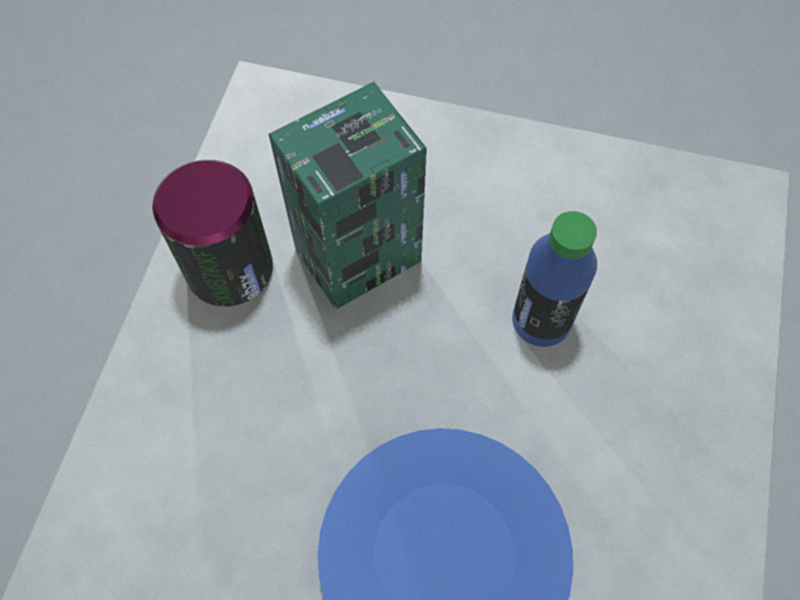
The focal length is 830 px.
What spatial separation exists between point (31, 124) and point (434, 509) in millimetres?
1339

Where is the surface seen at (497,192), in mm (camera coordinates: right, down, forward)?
(86, -95, 733)

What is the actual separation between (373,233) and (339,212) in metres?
0.057

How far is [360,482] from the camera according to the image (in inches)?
23.83

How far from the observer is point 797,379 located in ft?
4.510

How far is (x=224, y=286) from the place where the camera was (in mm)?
647

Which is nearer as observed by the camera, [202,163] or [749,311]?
[202,163]

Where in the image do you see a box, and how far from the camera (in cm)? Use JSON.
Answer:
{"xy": [353, 192], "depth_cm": 55.0}

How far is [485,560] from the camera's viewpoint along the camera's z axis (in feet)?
1.940

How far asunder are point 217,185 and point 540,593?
37.0 cm

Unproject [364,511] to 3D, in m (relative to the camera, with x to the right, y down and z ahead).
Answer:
(-0.026, 0.154, 0.601)

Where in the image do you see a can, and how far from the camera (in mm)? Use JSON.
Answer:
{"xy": [214, 231], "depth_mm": 588}

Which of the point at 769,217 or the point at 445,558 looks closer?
the point at 445,558

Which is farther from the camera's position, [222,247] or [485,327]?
[485,327]

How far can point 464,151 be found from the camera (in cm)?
75.2

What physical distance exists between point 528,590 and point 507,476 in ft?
0.263

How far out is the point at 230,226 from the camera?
23.23 inches

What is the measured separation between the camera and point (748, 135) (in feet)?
5.226

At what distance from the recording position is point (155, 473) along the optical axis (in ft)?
2.045
